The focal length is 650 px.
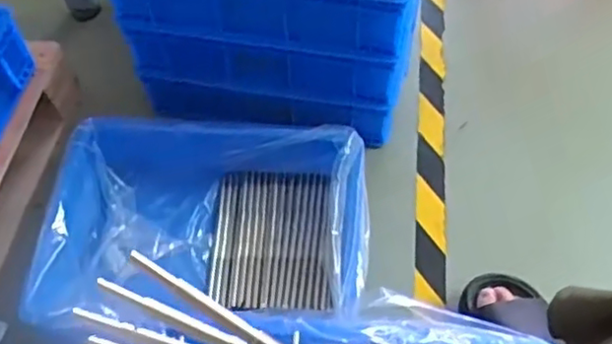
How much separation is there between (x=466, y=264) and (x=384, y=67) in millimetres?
874

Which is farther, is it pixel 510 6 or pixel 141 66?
pixel 510 6

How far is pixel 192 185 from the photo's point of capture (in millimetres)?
1016

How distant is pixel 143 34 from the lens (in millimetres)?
949

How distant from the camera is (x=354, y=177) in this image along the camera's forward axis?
0.884 metres

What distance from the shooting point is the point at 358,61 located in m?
0.912

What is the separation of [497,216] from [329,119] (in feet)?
2.236

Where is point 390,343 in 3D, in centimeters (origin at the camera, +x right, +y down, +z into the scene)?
(8.3, 16.8, 63.6)

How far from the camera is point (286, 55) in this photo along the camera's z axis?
92.7cm

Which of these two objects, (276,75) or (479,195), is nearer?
(276,75)

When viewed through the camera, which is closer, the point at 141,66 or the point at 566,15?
the point at 141,66

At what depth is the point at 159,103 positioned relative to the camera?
1.096 meters

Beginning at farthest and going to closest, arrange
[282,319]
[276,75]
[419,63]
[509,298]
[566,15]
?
[566,15]
[419,63]
[276,75]
[509,298]
[282,319]

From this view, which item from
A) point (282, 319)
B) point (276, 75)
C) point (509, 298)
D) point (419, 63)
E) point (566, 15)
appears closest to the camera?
point (282, 319)

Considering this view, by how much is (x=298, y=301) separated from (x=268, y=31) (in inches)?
14.67

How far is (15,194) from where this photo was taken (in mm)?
1007

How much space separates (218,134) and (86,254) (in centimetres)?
26.1

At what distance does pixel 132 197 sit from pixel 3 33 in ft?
0.969

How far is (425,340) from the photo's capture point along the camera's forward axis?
24.69 inches

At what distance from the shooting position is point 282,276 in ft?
2.985

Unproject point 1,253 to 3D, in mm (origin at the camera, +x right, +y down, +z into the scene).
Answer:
(-446, 120, 947)

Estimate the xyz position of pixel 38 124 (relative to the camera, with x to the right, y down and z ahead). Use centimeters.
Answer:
(-43.6, -7.7, 105.9)

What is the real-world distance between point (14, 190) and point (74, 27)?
38.4 centimetres
